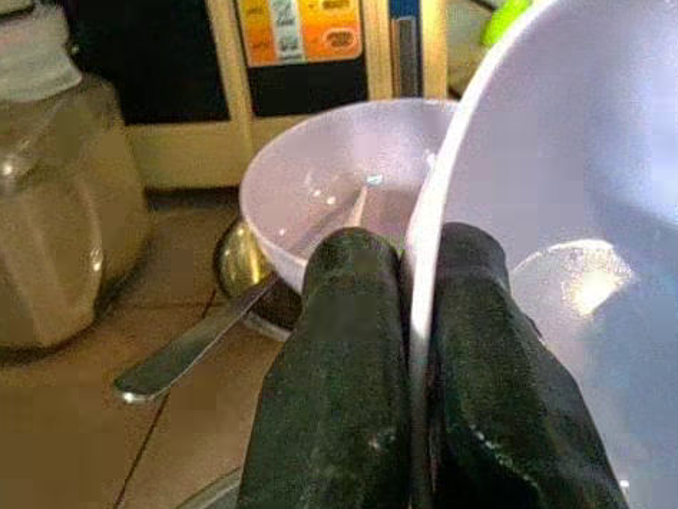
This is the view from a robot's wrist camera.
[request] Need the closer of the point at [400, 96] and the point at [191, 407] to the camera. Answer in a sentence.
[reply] In the comparison between the point at [400, 96] and the point at [191, 407], the closer to the camera is the point at [191, 407].
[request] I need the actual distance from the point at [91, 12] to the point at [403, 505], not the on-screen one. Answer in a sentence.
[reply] Going straight from the point at [91, 12] to the point at [403, 505] covers 35 centimetres.
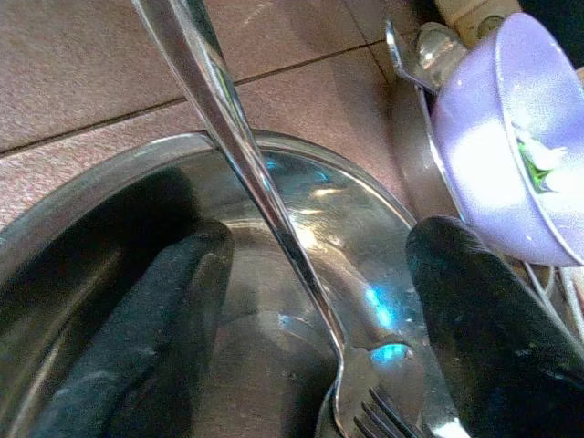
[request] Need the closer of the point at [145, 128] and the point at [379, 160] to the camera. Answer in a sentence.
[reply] In the comparison between the point at [145, 128] and the point at [379, 160], the closer to the camera is the point at [145, 128].
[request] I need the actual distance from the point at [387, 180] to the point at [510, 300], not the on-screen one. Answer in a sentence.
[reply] Going straight from the point at [387, 180] to the point at [510, 300] covers 13 centimetres.
